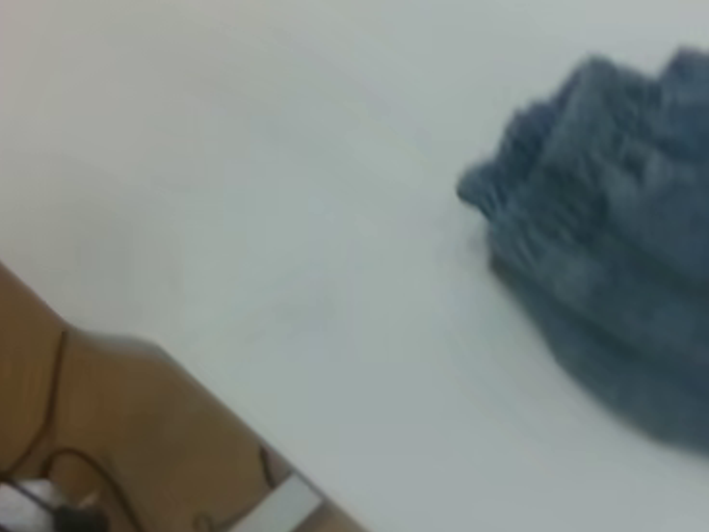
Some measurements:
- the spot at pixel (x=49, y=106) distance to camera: 79.9 centimeters
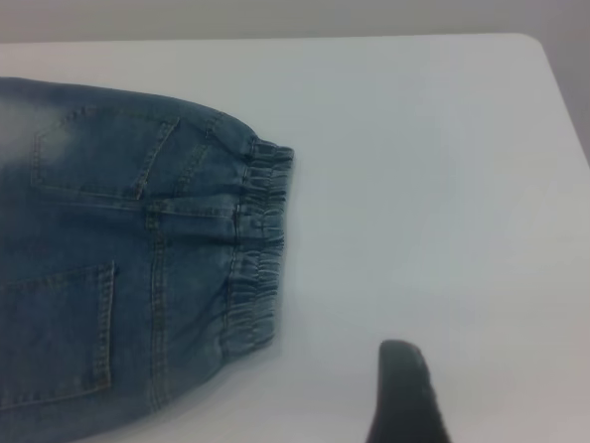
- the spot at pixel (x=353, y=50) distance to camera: 68.4 centimeters
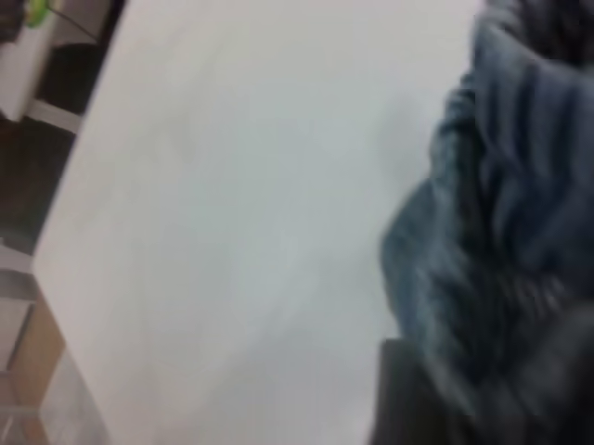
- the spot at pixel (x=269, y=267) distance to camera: 37.3 centimeters
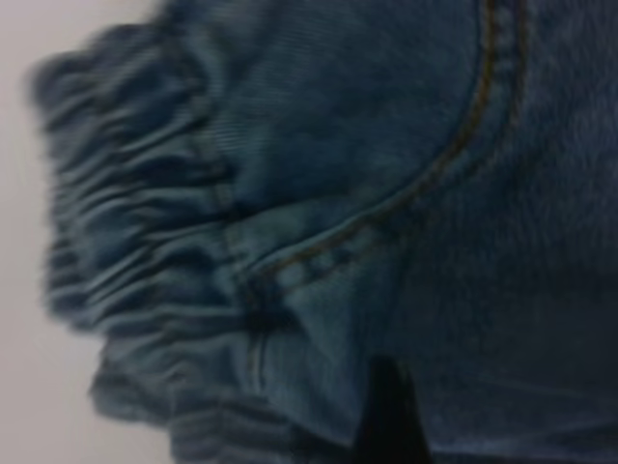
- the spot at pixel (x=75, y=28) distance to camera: 22.6 centimeters
